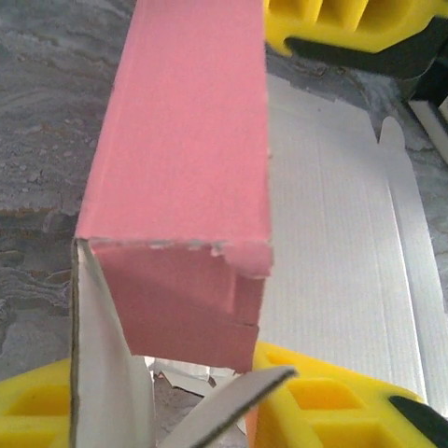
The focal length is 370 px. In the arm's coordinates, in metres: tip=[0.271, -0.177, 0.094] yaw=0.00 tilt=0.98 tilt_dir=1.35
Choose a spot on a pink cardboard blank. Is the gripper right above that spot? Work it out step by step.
Pink cardboard blank: pixel (175, 215)
Spot straight below the gripper: (184, 362)
Offset right in the picture ≈ -0.018 m
Offset up in the picture ≈ 0.010 m
Picture right, in the arm's axes = (cos(yaw), sin(yaw)) = (cos(0.00), sin(0.00)) = (1.000, 0.000)
Picture up, in the arm's axes = (-sin(yaw), cos(yaw)) = (0.000, 1.000)
Move = offset right · picture right + offset up · picture up = -0.018 · (1.000, 0.000) + 0.010 · (0.000, 1.000) = (-0.018, 0.010) m
Target = tip + move = (0.271, -0.177) + (-0.018, 0.010) = (0.253, -0.167) m
Length of the move = √((-0.018)² + 0.010²) = 0.021 m
Lined up (within 0.02 m)? 0.021 ≥ 0.02, so no
